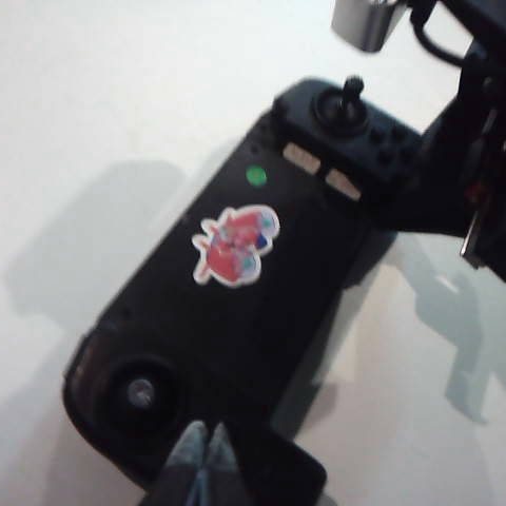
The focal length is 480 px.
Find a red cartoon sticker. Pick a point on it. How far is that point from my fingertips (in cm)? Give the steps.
Where the fingertips would meet: pixel (206, 446), depth: about 9.5 cm
Red cartoon sticker: pixel (236, 241), depth: about 21.4 cm
Ahead = object depth - fingertip depth = 21.4 - 9.5 = 11.9 cm
Right of the fingertips: about 0.2 cm
Down from the fingertips: about -4.4 cm
Distance = sqrt(ahead^2 + right^2 + down^2) = sqrt(11.9^2 + 0.2^2 + (-4.4)^2) = 12.7 cm
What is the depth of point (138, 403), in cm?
16.6
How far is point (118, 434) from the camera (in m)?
0.161
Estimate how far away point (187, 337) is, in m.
0.190
